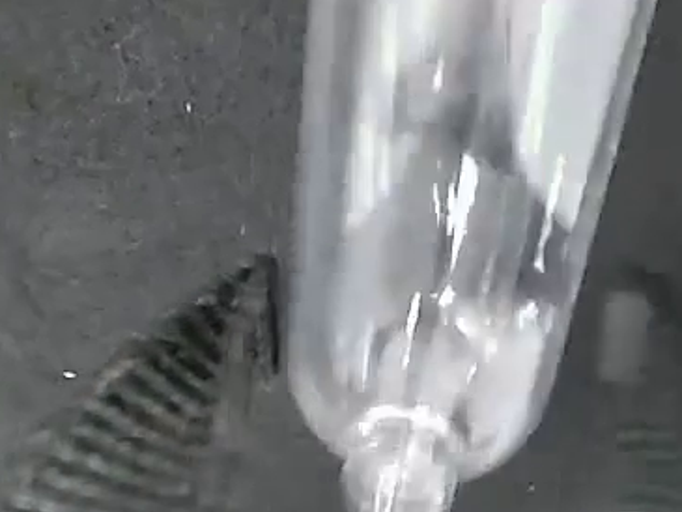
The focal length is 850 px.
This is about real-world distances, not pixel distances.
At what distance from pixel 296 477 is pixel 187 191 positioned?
0.07 m

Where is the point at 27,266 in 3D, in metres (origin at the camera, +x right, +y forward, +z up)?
(-0.061, 0.168, -0.002)

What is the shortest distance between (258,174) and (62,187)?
3.7 cm

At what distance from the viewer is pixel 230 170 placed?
0.528 feet

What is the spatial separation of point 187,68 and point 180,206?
0.088ft

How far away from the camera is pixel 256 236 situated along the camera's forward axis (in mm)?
166

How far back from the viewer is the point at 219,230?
0.17 metres

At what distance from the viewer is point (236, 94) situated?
0.16 m

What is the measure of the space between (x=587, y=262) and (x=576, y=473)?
4.8 cm

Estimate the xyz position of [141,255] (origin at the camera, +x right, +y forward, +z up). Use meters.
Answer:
(-0.039, 0.167, 0.000)

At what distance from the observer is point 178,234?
166 mm

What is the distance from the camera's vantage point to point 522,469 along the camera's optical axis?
0.18m

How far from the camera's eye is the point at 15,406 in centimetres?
17.9

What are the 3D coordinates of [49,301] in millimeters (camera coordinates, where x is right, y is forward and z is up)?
(-57, 171, -9)

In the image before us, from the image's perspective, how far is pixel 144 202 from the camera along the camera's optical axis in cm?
16.4

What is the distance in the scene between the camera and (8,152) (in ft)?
0.53

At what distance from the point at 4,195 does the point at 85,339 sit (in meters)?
0.03
